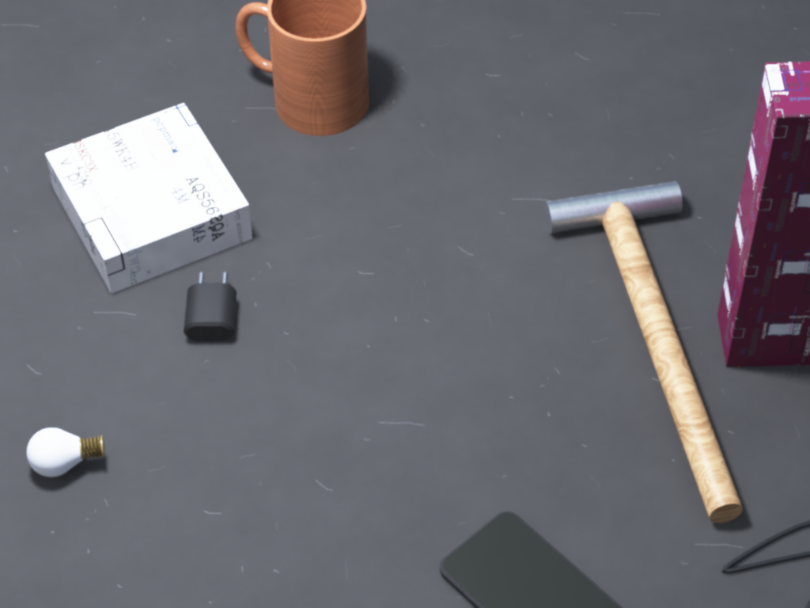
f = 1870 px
(1) Estimate how far from the lens the spot at <599, 298> is. Give it in m. Answer in JSON.
Solution: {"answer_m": 1.5}
(2) Kindly provide the distance between the bulb near <61, 451> and the hammer near <656, 324>. Give it in m. Answer in JSON.
Solution: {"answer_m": 0.5}
(3) what is distance of the spot at <403, 112> to the camera
Give it in m. Answer in JSON.
Solution: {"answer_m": 1.6}
(4) Give me the depth of the spot at <633, 449>. Give it in m. Answer in JSON.
Solution: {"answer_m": 1.4}
(5) please estimate depth for the box near <149, 197>
Give it in m. Answer in JSON.
Solution: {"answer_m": 1.5}
(6) How far from the camera would you say the bulb near <61, 451> is? Give it in m. Answer in JSON.
Solution: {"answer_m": 1.4}
(7) How far apart are the box near <149, 197> and the spot at <633, 449> in real space, point to point? Give it in m. Answer in JSON.
Solution: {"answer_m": 0.4}
